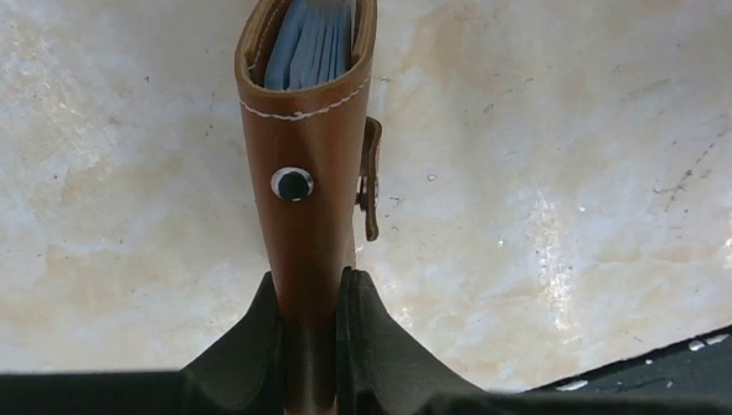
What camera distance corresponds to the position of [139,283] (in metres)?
0.186

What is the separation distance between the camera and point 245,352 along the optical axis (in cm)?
9.0

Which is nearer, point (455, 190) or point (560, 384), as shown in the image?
point (455, 190)

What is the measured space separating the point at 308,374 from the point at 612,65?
0.132 m

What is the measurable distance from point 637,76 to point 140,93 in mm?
152

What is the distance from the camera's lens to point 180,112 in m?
0.154

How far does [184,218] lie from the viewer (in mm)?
174

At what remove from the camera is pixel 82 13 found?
13.5 centimetres

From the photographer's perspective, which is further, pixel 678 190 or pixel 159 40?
pixel 678 190

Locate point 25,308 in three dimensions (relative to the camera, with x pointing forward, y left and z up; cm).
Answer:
(18.3, 12.3, -3.7)

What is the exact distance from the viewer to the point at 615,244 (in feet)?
0.707

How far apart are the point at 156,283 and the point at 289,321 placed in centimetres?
10.1

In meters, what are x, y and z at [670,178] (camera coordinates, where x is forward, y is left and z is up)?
(0.202, -0.109, 0.010)

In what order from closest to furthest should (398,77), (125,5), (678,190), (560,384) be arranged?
(125,5) → (398,77) → (678,190) → (560,384)

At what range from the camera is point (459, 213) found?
0.635ft

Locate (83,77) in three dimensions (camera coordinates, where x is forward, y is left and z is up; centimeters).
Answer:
(14.4, 7.9, 3.6)

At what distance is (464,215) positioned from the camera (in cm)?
19.4

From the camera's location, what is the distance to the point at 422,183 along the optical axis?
18.4 centimetres

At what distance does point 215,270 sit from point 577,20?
141 millimetres

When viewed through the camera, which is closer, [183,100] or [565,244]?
[183,100]

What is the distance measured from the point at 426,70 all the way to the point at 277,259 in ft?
0.290

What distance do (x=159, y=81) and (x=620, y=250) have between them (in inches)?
7.13

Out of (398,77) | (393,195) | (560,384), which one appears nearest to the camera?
(398,77)
